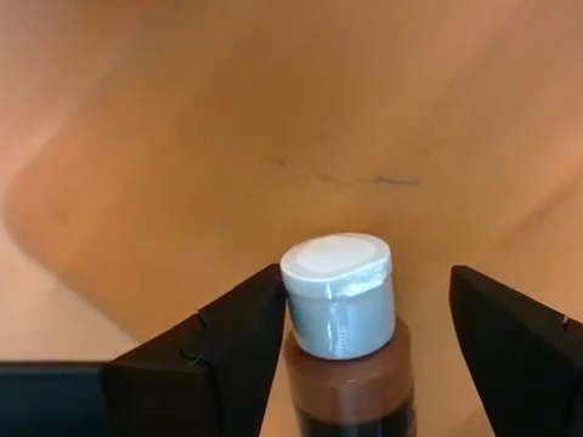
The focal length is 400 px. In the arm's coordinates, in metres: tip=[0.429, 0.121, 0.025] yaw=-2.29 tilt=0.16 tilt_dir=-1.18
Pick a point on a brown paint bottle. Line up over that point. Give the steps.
Brown paint bottle: at (343, 365)
Where the gripper would land: (369, 290)
Error right in the picture ~ -0.009 m
Error up in the picture ~ -0.011 m
Picture right, in the arm's axes = (cos(yaw), sin(yaw)) = (cos(-2.29), sin(-2.29)) = (-0.659, -0.752)
Picture up, in the arm's axes = (-sin(yaw), cos(yaw)) = (0.752, -0.659)
Move = error right * picture right + error up * picture up = -0.009 * (-0.659, -0.752) + (-0.011) * (0.752, -0.659) = (-0.002, 0.014) m
Goal = tip + move = (0.429, 0.121) + (-0.002, 0.014) = (0.427, 0.135) m
Length of the move = sqrt((-0.002)**2 + 0.014**2) = 0.014 m
Already lined up (within 0.02 m)? 0.014 < 0.02, so yes
